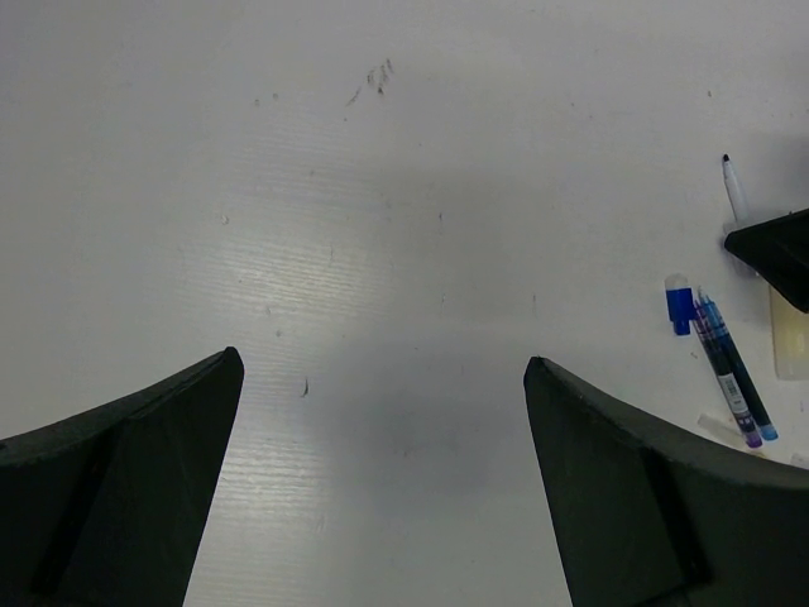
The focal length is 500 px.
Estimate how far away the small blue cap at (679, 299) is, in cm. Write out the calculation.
Actual size ≈ 4.3 cm
Opposite edges: (676, 275), (685, 334)
Size in the image = sqrt((685 - 676)^2 + (334 - 275)^2) = 60 px
Distance from the camera = focal length * actual size / size in the image = 500 * 4.3 / 60 = 35.8 cm
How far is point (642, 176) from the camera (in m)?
0.357
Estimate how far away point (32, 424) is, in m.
0.306
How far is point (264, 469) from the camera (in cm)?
32.1
